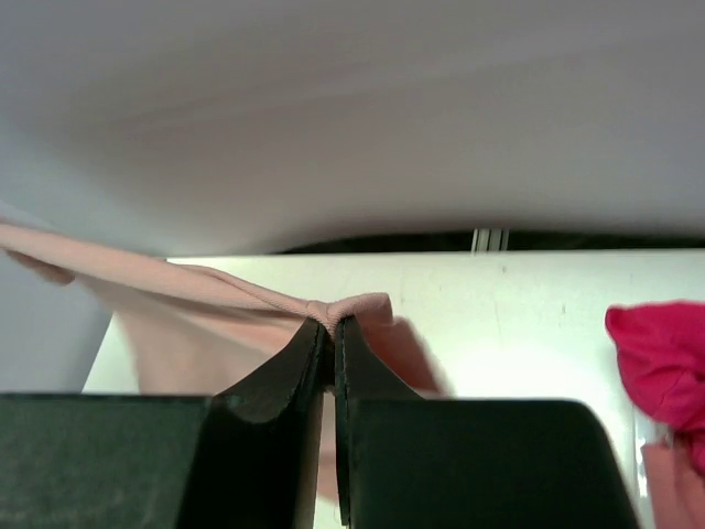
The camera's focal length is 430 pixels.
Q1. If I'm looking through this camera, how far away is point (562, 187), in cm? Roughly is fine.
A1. 43 cm

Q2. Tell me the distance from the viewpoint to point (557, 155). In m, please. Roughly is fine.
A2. 0.39 m

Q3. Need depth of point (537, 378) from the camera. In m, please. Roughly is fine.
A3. 0.45 m

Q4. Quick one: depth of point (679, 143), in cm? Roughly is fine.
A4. 34 cm

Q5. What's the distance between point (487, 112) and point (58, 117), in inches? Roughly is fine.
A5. 19 in

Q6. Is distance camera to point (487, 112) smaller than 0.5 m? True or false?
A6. True

